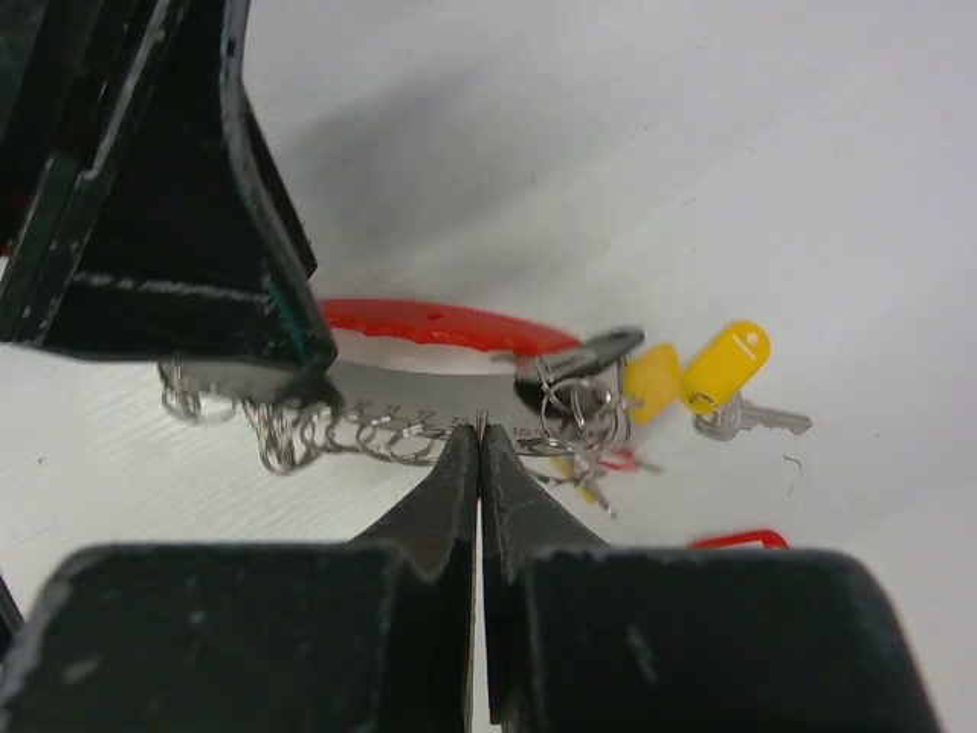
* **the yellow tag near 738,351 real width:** 23mm.
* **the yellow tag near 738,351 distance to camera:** 258mm.
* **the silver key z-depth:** 258mm.
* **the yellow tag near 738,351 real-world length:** 49mm.
